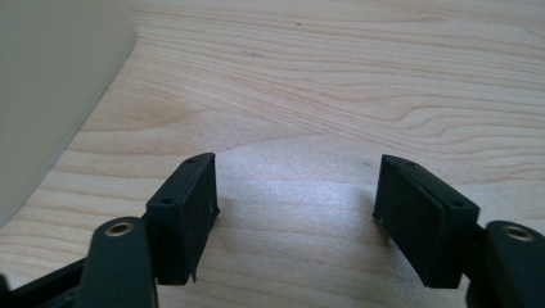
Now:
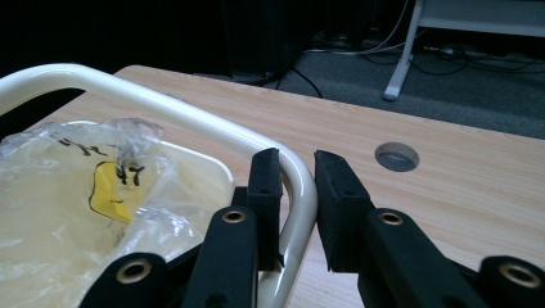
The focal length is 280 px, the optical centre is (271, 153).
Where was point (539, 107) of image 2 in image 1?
out of view
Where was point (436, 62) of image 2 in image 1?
out of view
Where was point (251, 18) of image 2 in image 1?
out of view
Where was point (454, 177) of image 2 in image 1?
out of view
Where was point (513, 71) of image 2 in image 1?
out of view
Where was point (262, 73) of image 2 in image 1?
out of view
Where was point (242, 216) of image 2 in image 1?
on the gripper
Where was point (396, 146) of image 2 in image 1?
out of view
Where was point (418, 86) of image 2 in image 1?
out of view
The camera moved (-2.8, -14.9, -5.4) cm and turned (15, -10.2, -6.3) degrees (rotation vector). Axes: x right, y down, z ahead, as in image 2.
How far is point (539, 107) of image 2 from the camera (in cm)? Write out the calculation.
Same point in image 1: out of view, so can't triangulate
Estimated depth ≈ 129.3 cm
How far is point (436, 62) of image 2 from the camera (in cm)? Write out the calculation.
Same point in image 1: out of view, so can't triangulate
Estimated depth ≈ 166.1 cm
